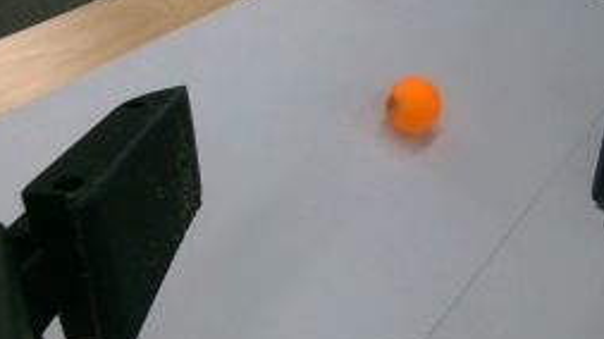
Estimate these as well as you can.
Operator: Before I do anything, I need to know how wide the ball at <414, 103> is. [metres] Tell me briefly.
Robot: About 0.036 metres, judging by the image.
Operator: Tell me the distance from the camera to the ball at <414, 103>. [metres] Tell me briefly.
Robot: Around 0.354 metres.
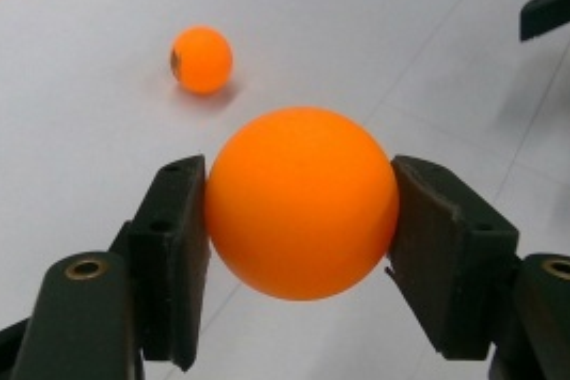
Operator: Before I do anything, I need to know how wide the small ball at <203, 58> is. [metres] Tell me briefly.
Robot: About 0.037 metres, judging by the image.
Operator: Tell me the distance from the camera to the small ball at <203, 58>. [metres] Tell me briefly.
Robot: Around 0.280 metres.
